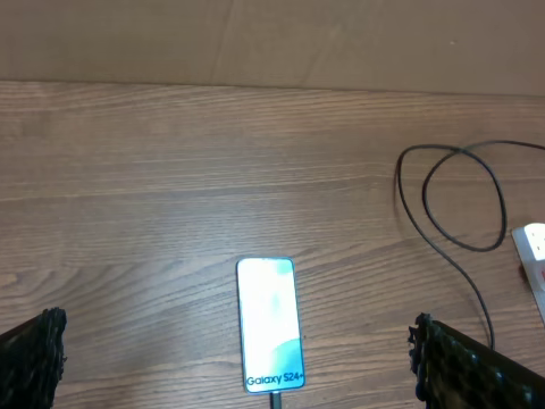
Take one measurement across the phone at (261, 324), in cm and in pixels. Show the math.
Physical span ~ 7.4 cm
Edges: (241, 326), (299, 321)
Span in the image = sqrt((299 - 241)**2 + (326 - 321)**2) = 58 px
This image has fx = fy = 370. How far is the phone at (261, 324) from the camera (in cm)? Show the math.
Distance from the camera = focal length * physical span / span in the image = 370 * 7.4 / 58 = 47.2 cm
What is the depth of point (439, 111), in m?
0.645
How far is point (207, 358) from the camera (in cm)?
43.6
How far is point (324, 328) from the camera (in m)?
0.480
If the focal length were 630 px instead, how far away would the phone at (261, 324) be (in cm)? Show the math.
Distance from the camera = focal length * physical span / span in the image = 630 * 7.4 / 58 = 80.4 cm
